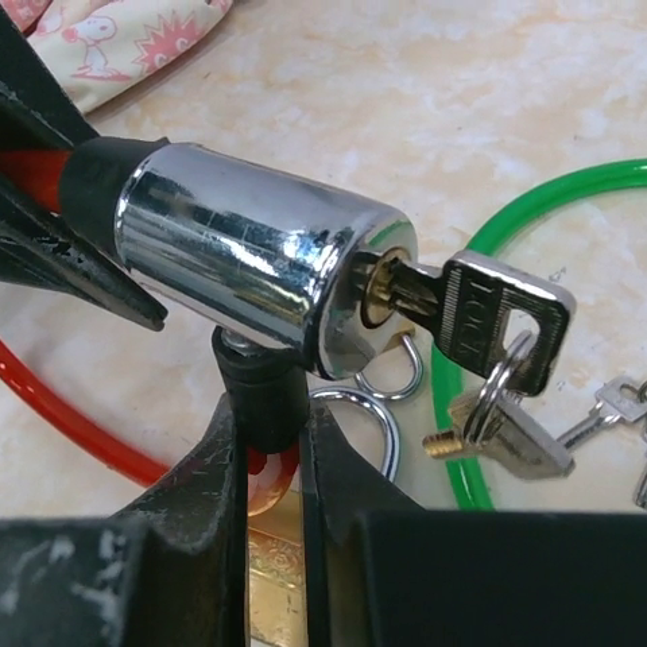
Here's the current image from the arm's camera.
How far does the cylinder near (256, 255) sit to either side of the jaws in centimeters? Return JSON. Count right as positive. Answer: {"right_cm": -0.2}
